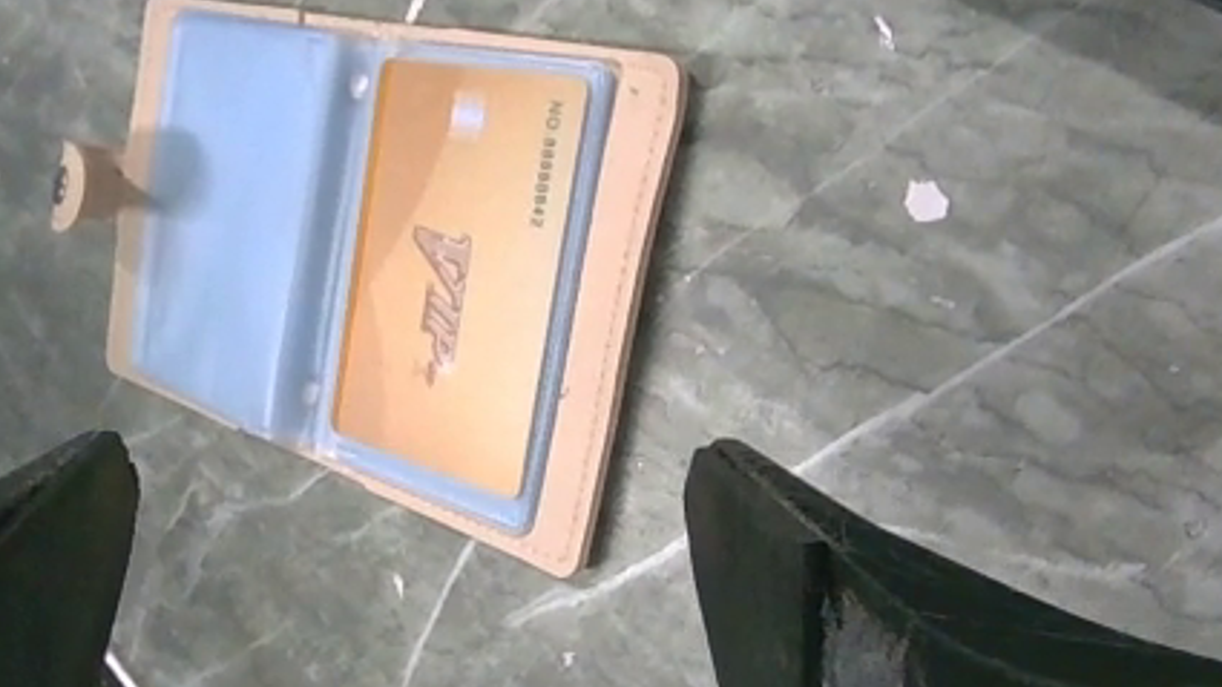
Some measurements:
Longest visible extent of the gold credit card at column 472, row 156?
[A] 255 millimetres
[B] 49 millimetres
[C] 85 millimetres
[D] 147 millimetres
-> C
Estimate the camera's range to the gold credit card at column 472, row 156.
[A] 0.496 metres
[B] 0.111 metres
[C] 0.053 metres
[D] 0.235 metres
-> D
